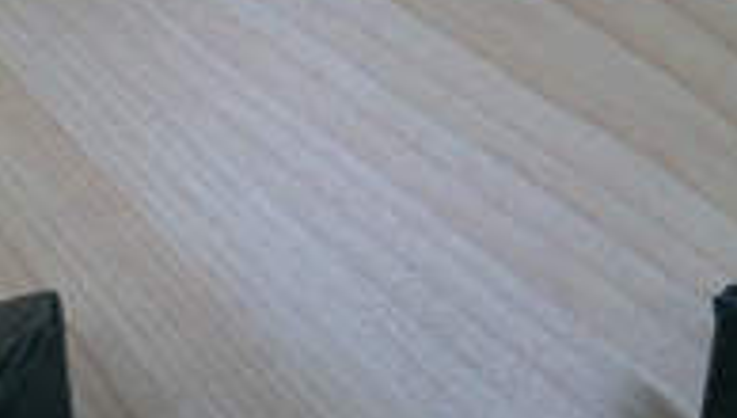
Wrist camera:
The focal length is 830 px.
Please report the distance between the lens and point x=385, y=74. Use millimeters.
136 millimeters, roughly.
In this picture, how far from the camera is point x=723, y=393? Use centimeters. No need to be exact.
It's about 9 centimeters away.
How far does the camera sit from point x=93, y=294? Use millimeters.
Approximately 111 millimeters.
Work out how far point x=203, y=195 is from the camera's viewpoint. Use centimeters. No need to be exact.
It's 12 centimeters away.
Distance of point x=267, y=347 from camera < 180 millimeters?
Yes.
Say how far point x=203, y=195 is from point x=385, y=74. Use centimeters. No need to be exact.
About 4 centimeters, straight-line.
